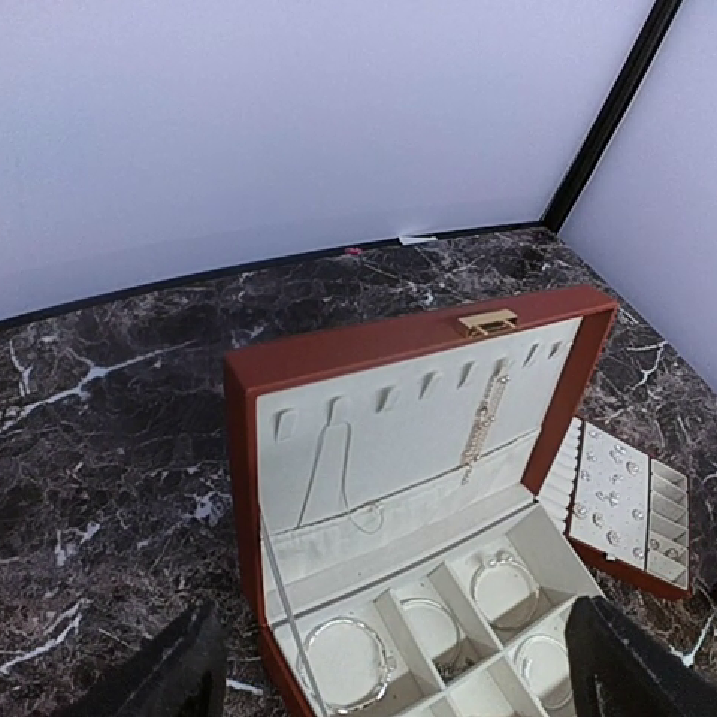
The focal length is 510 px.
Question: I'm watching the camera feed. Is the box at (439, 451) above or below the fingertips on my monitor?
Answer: above

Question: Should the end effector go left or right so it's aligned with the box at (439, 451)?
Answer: right

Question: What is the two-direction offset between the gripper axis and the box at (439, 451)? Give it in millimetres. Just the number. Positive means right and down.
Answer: [28, 83]

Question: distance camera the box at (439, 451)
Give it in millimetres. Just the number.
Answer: 298

